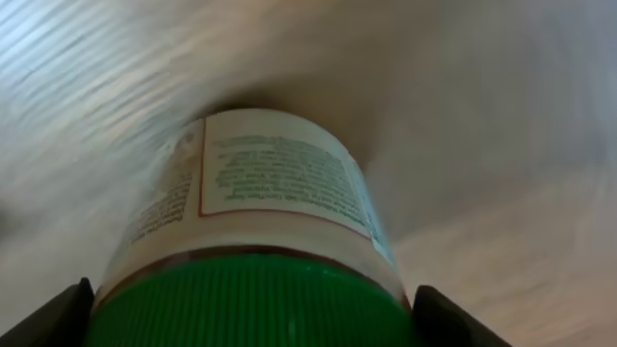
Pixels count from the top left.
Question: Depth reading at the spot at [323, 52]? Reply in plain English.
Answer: Roughly 12.5 centimetres from the viewpoint.

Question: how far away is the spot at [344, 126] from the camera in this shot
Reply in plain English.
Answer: 13.7 centimetres.

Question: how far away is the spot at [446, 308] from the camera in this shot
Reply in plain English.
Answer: Roughly 8.6 centimetres from the viewpoint.

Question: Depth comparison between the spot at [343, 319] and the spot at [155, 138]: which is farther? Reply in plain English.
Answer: The spot at [155, 138] is the more distant one.

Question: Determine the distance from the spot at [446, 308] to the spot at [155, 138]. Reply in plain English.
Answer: Around 9.6 centimetres, point to point.

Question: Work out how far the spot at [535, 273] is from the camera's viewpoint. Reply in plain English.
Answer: Maybe 17.1 centimetres.

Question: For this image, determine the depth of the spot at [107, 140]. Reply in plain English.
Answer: Somewhere near 13.8 centimetres.

